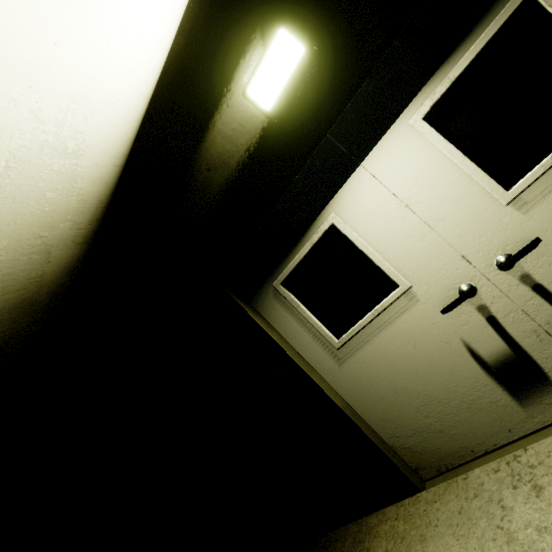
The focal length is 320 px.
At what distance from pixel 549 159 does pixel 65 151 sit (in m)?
2.88

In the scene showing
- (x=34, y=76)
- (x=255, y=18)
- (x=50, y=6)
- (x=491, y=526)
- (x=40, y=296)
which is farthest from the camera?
(x=40, y=296)

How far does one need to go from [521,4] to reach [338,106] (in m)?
1.03

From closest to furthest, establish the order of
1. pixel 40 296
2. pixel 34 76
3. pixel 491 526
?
pixel 34 76 < pixel 491 526 < pixel 40 296

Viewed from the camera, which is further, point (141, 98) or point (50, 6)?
point (141, 98)

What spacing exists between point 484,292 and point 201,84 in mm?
2548

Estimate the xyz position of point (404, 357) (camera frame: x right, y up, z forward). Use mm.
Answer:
(1001, -638, 2414)

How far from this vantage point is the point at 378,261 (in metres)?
2.31

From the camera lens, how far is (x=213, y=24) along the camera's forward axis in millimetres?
2221

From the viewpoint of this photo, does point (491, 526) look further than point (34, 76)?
Yes

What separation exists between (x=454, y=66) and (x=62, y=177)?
2552mm

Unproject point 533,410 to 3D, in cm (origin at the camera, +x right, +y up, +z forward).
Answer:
(177, -93, 210)

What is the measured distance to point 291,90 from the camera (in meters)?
2.15

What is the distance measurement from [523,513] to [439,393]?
31.6 inches

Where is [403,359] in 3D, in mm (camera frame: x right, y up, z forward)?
(996, -655, 2422)

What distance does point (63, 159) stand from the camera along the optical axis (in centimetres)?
212

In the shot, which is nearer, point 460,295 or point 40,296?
point 460,295

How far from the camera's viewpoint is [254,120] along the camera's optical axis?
2375 mm

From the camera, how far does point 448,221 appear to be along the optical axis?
2.07m

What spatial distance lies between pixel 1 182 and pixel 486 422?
3.57 meters

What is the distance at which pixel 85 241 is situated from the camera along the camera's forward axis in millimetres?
2825

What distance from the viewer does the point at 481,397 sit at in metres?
2.23

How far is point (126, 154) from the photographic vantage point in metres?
2.48
